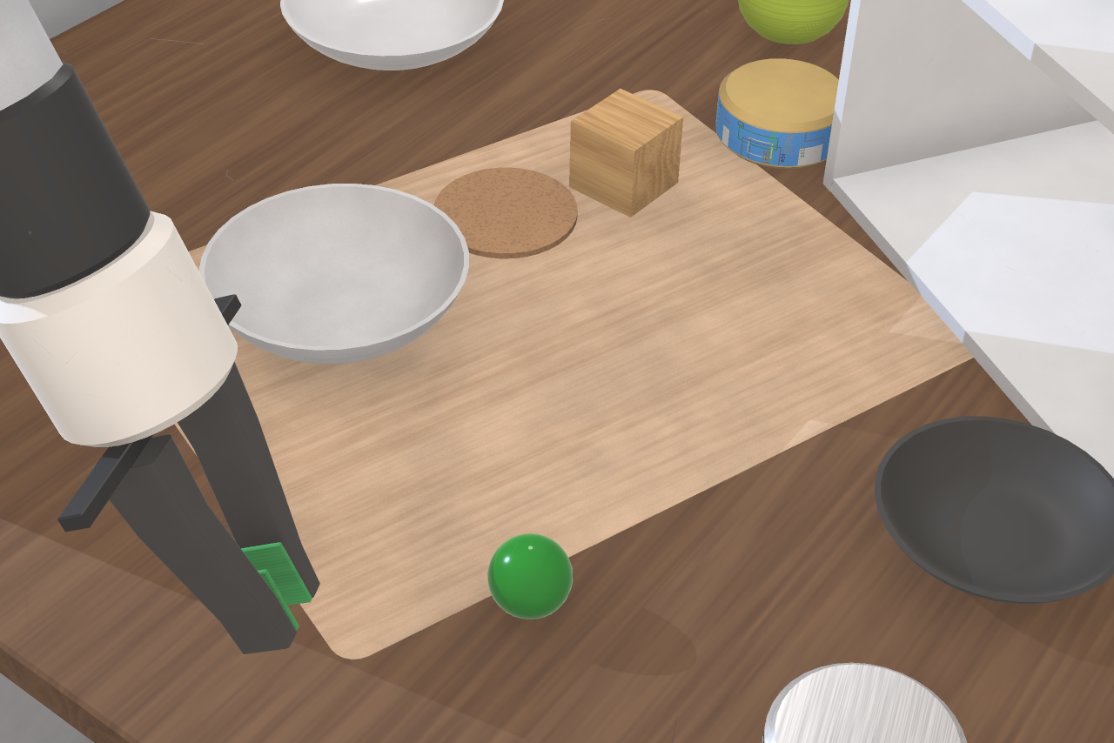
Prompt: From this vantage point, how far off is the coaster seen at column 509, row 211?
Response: The camera is 986 millimetres from the coaster seen at column 509, row 211.

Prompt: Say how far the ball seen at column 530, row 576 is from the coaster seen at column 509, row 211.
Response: I'd say 321 millimetres.

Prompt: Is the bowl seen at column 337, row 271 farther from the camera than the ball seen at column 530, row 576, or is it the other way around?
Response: Probably the bowl.

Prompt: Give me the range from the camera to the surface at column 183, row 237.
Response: The depth is 969 millimetres.

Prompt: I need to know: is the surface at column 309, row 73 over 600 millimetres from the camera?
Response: Yes.

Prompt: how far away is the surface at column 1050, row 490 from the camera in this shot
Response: The surface at column 1050, row 490 sits about 813 millimetres away.

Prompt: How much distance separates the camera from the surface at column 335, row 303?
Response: The depth is 919 millimetres.

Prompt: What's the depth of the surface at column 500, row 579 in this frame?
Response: I'd estimate 734 millimetres.

